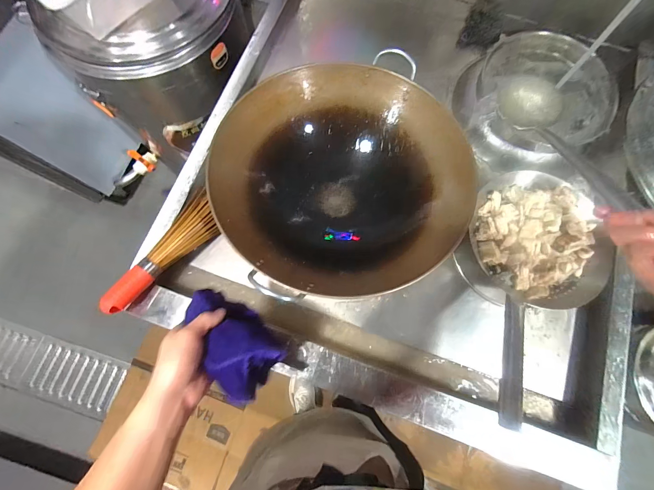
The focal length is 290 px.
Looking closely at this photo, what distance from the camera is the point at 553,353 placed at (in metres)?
0.634

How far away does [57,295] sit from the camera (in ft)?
4.654

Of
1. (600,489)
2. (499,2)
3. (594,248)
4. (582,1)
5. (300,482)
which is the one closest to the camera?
(300,482)

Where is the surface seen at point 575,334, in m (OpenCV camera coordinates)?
(0.552, 0.198, 0.642)

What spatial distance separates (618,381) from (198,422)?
140.8cm

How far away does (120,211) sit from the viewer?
150.7 centimetres

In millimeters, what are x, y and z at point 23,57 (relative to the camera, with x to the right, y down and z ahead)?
(-895, -553, 853)

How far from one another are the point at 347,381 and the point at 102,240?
61.34 inches

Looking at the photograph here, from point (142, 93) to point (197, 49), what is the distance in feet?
0.820

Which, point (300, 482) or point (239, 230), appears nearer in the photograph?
point (300, 482)

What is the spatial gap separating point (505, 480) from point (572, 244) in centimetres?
126.7

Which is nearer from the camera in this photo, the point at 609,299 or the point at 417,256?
the point at 417,256

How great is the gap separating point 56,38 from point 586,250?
1.329m

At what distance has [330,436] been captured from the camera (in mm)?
497

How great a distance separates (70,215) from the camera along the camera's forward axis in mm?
1429

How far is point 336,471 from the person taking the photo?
1.203 ft

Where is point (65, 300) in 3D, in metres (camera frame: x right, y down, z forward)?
(-1.295, 0.276, 1.432)

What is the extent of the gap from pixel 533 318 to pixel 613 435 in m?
0.233

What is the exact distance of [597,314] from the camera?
626 millimetres

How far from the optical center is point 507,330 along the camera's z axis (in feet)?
1.659

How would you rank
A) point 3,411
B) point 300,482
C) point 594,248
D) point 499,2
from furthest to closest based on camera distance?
point 3,411
point 499,2
point 594,248
point 300,482

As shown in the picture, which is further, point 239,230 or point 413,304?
point 413,304

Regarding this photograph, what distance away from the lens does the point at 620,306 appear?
61.2 cm
